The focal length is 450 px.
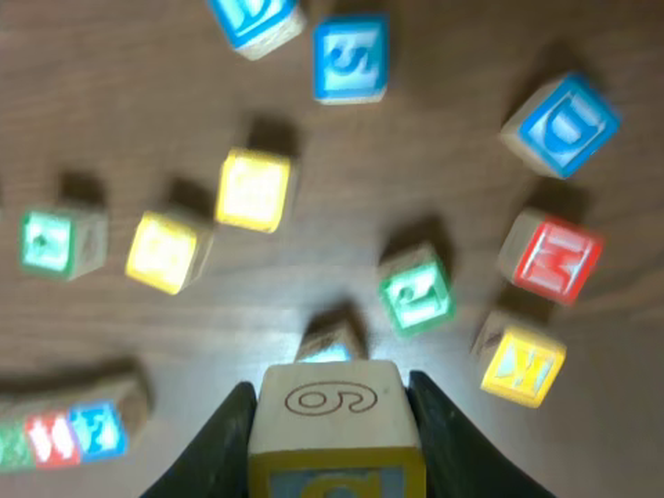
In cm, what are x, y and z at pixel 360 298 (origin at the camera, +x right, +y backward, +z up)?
(1.5, -24.8, -2.7)

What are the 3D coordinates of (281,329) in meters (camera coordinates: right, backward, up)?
(-0.029, -0.257, -0.046)

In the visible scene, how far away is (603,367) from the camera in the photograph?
243 millimetres

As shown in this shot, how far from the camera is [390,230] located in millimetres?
237

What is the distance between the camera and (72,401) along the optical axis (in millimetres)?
265

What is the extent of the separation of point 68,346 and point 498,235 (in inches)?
10.29

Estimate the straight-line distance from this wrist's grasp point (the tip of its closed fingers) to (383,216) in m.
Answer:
0.153

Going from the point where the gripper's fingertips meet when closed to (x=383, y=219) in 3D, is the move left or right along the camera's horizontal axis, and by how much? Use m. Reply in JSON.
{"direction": "right", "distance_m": 0.030}

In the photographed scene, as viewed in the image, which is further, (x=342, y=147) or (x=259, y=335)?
(x=259, y=335)

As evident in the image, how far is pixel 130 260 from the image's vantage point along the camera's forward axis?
22.2 centimetres

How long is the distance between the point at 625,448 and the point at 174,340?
26.4 centimetres

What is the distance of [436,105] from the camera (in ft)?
0.726

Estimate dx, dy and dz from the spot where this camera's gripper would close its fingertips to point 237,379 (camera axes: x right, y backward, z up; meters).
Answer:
(-0.054, -0.172, -0.044)

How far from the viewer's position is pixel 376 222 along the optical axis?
23.7 cm

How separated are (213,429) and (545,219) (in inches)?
7.23

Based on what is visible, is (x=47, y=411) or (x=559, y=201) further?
(x=47, y=411)

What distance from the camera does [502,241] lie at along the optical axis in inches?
9.18

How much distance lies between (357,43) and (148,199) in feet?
0.458

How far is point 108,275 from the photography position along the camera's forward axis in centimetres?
25.9

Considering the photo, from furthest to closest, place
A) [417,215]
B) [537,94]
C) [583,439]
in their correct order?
[583,439] > [417,215] > [537,94]

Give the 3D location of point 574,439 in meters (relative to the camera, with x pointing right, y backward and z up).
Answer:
(0.136, -0.255, -0.107)

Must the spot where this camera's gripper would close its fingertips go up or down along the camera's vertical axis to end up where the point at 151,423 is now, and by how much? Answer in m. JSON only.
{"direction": "down", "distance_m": 0.076}

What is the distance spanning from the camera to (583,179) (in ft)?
0.730

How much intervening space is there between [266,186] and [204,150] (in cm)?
5.3

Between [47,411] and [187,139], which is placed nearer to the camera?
[187,139]

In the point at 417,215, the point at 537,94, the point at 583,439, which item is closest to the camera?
the point at 537,94

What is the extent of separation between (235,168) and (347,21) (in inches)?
3.15
